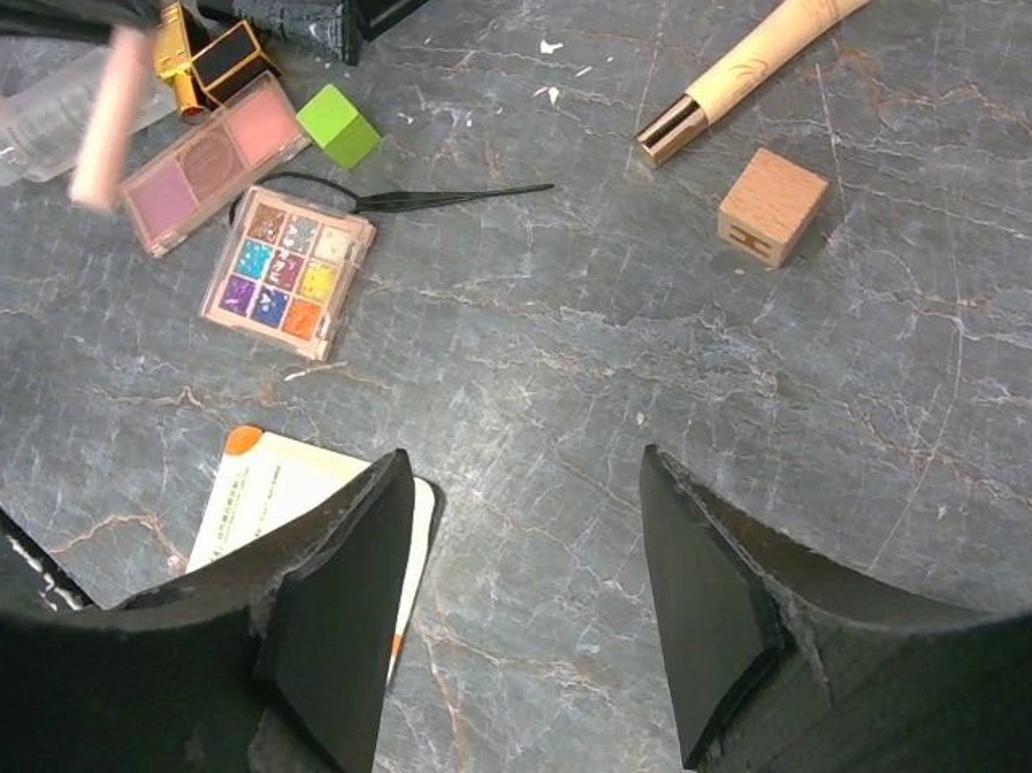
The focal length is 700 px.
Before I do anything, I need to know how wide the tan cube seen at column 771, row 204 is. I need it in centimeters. That'd be about 3.1 centimeters.
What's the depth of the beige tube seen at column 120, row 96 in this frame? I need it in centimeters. About 23.3 centimeters from the camera.
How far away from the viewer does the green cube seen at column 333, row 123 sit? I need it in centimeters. It's about 32.5 centimeters away.
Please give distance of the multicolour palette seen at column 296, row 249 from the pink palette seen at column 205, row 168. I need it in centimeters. Estimated: 7.4 centimeters.
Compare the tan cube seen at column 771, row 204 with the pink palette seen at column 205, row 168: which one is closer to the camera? The tan cube sits closer.
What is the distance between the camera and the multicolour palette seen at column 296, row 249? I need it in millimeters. The camera is 339 millimeters from the multicolour palette seen at column 296, row 249.
